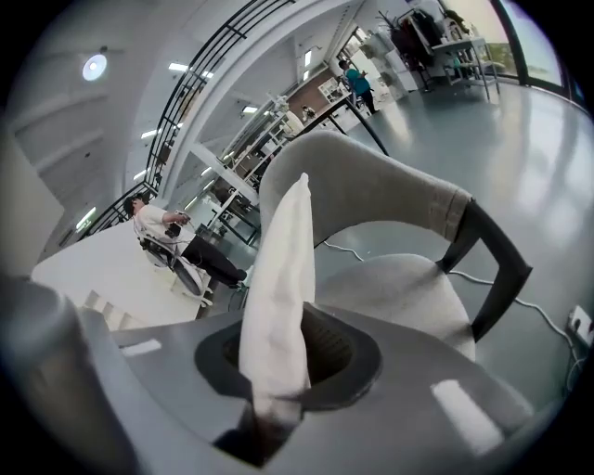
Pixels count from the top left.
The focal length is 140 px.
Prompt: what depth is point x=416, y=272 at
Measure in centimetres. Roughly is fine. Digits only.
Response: 25

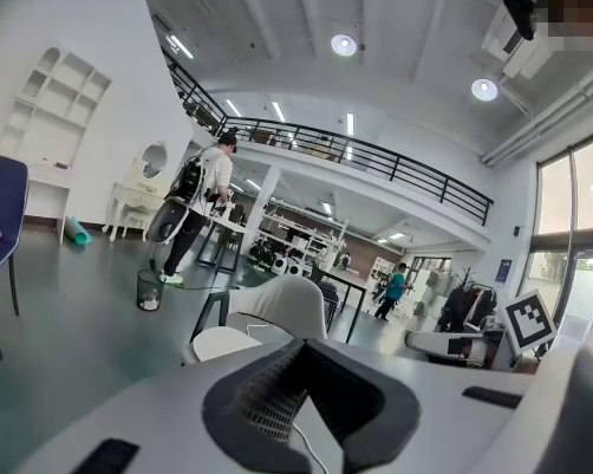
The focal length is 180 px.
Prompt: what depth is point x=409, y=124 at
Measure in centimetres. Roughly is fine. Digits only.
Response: 385

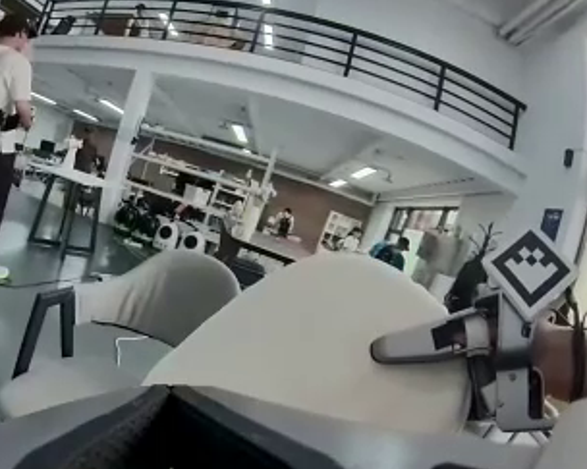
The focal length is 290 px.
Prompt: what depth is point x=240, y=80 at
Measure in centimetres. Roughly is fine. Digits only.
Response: 355

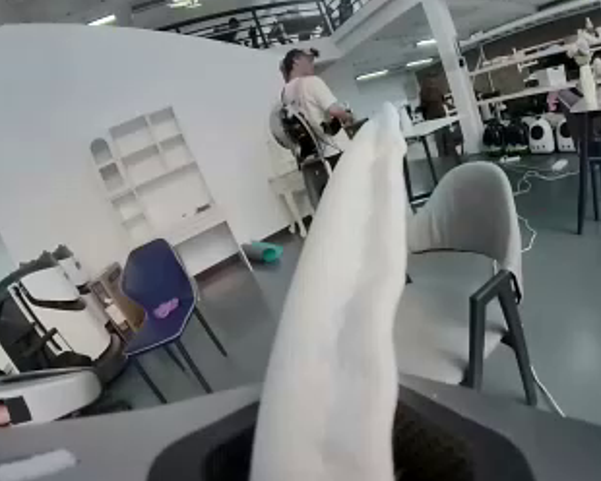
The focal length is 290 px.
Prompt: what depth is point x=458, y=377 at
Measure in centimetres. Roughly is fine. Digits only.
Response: 54

